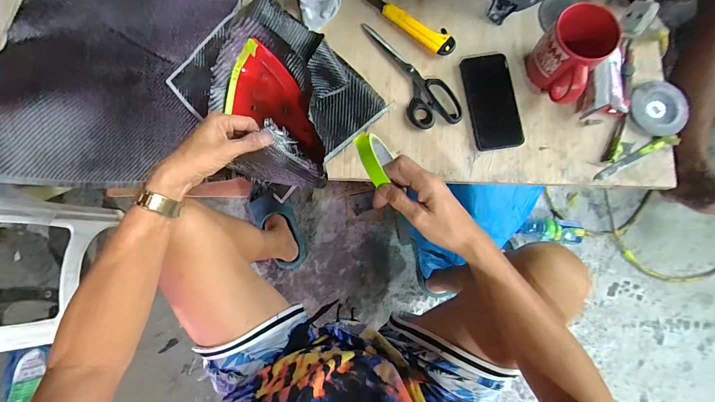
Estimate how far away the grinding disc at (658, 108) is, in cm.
52.7
